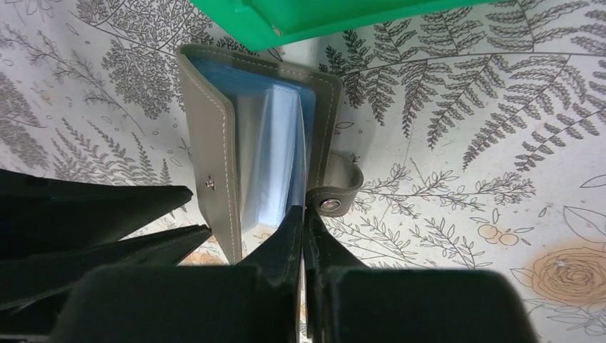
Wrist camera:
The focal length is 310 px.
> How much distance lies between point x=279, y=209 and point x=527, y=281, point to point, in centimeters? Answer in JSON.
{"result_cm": 13.9}
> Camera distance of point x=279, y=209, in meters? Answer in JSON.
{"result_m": 0.163}
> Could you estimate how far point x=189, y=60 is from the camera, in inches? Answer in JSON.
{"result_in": 5.7}
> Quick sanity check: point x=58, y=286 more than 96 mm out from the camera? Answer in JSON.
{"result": true}
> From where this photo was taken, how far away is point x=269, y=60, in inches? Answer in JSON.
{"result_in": 5.9}
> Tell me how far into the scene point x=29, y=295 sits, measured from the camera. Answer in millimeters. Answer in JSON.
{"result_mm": 122}
